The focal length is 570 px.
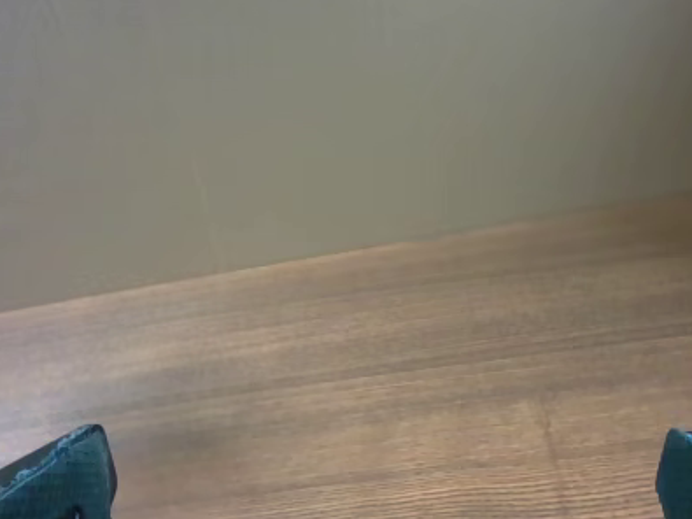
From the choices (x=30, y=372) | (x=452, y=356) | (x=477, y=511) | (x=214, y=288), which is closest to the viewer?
(x=477, y=511)

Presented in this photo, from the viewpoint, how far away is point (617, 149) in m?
0.569

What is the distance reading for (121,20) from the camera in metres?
0.542

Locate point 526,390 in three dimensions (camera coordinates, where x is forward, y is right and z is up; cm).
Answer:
(37.2, 12.1, -8.7)

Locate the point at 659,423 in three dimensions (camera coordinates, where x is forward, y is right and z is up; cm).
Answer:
(31.9, 18.5, -9.6)

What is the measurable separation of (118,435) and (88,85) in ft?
1.116

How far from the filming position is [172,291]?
0.647 meters

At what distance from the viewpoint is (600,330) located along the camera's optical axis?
410 millimetres

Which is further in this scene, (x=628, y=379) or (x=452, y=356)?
(x=452, y=356)

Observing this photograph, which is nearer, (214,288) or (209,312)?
(209,312)

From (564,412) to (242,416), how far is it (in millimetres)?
224

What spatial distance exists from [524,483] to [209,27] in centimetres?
47.1

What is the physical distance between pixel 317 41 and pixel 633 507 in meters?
0.458

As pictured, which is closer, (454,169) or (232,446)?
(232,446)

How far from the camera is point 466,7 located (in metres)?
0.516

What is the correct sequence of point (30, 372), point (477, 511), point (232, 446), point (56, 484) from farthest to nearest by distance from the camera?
point (30, 372), point (232, 446), point (477, 511), point (56, 484)

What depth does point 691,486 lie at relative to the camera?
8.2 cm

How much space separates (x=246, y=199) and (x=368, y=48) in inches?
8.02

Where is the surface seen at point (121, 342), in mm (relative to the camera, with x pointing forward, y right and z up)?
(563, -211, -79)

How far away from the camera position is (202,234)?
2.106 feet

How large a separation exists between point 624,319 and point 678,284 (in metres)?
0.067

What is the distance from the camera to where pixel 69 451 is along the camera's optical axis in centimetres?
8.7

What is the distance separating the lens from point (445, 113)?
564mm
